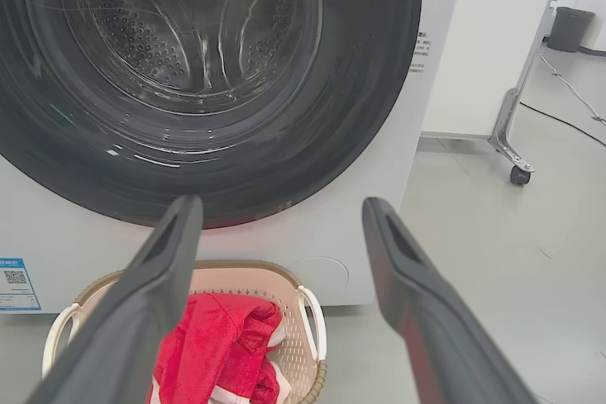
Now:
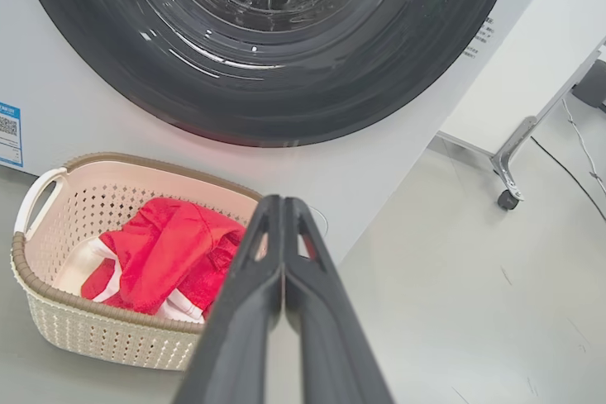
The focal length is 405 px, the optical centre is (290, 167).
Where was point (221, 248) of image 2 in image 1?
[248, 329]
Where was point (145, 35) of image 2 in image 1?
[112, 152]
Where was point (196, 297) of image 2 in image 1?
[239, 387]
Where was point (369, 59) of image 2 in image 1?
[324, 107]
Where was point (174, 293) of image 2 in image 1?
[216, 391]
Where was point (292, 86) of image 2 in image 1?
[262, 155]
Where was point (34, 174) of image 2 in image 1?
[54, 313]
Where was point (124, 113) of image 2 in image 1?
[117, 230]
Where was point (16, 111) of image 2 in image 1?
[19, 262]
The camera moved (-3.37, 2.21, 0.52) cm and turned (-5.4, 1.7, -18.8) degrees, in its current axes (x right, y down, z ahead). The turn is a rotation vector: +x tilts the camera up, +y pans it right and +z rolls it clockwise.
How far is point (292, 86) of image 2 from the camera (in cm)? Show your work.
Match in image 1: (262, 155)
Lens distortion: small
With the camera's turn undone = (262, 155) rotated by (5.4, -1.7, 18.8) degrees = (262, 107)
Parallax in x = 262 − 292 = -30 px
Pixels from centre = 262 − 290 = -28 px
Depth = (focal length × move right − pixels from centre × move ahead) ÷ parallax = (405 × (-3.37) − (-28) × 0.52) ÷ (-30) = (-1364.85 − (-14.56)) ÷ (-30) = -1350.29 ÷ (-30) = 45.0 cm
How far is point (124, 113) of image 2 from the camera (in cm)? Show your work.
Match in image 1: (117, 230)
Lens distortion: small
With the camera's turn undone = (117, 230) rotated by (5.4, -1.7, 18.8) degrees = (98, 131)
Parallax in x = 98 − 124 = -26 px
Pixels from centre = 98 − 290 = -192 px
Depth = (focal length × move right − pixels from centre × move ahead) ÷ parallax = (405 × (-3.37) − (-192) × 0.52) ÷ (-26) = (-1364.85 − (-99.84)) ÷ (-26) = -1265.01 ÷ (-26) = 48.7 cm
